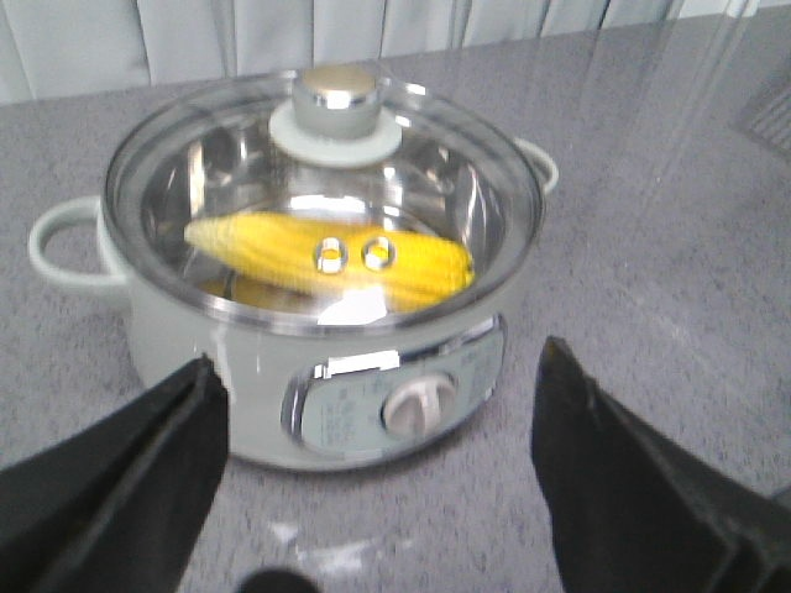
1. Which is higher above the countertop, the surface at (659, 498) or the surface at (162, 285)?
The surface at (659, 498).
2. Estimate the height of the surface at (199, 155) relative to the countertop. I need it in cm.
11.3 centimetres.
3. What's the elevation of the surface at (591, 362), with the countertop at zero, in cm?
0.0 centimetres.
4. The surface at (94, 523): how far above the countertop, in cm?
25.4 centimetres.
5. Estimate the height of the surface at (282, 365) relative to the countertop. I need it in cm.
11.2 centimetres.
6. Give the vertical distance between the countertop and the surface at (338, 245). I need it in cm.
9.2 centimetres.
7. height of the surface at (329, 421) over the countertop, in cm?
8.1 centimetres.
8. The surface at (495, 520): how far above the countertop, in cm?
0.0 centimetres.
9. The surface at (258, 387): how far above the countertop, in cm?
9.5 centimetres.
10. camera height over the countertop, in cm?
32.6 centimetres.
